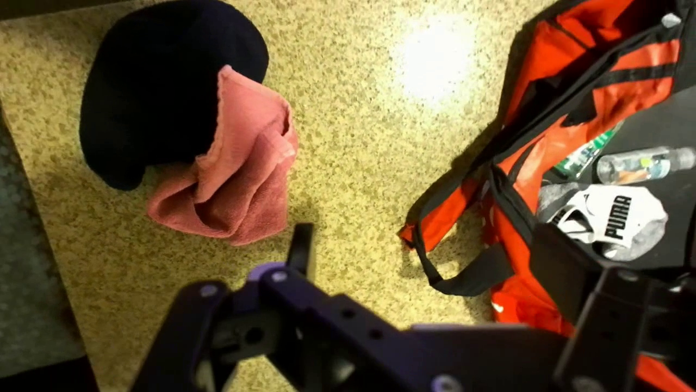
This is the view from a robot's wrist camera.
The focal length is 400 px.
The camera depth at the spot at pixel (399, 170) is 468 mm.
Seen from the camera, the spot at pixel (190, 343) lies at a depth of 87 mm.
The straight-line distance between the spot at pixel (254, 141) and the spot at pixel (190, 343) is 339 mm.
